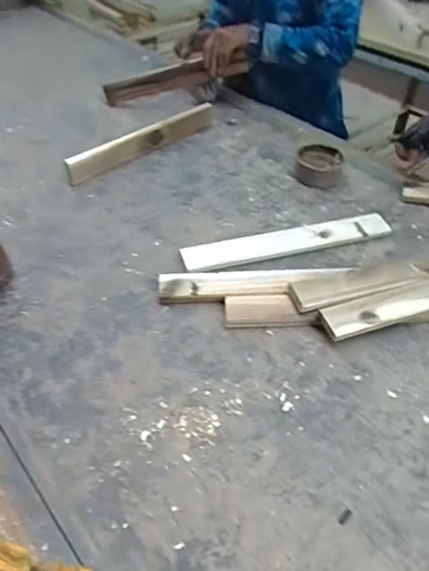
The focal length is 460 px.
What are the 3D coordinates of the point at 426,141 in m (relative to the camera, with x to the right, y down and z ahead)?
(0.402, -0.273, 0.863)

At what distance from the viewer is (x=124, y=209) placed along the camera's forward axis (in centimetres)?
85.0

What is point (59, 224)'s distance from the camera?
0.814 m

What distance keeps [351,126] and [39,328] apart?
183.5cm

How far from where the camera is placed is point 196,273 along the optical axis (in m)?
0.698

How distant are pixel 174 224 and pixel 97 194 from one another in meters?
0.155

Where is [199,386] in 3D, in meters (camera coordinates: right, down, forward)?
(-0.019, 0.131, 0.589)

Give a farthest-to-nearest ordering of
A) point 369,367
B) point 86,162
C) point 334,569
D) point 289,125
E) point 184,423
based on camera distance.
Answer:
point 289,125, point 86,162, point 369,367, point 184,423, point 334,569

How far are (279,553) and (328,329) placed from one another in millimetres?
281

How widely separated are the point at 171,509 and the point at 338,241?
48.8 centimetres

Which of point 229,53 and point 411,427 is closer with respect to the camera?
point 411,427

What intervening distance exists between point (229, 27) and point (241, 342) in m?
0.673

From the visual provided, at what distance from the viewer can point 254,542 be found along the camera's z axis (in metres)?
0.468

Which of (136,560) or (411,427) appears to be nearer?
(136,560)

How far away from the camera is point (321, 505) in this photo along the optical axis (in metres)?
0.494

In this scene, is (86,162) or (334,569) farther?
(86,162)

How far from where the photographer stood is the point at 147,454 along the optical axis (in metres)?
0.527

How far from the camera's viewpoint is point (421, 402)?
0.578 meters

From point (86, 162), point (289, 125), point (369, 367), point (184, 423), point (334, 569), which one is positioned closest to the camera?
point (334, 569)

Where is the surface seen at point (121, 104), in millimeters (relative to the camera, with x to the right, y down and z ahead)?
(-211, -411, 1034)

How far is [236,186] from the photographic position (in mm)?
857

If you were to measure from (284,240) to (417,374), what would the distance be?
0.284 metres

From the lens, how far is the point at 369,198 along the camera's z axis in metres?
0.863
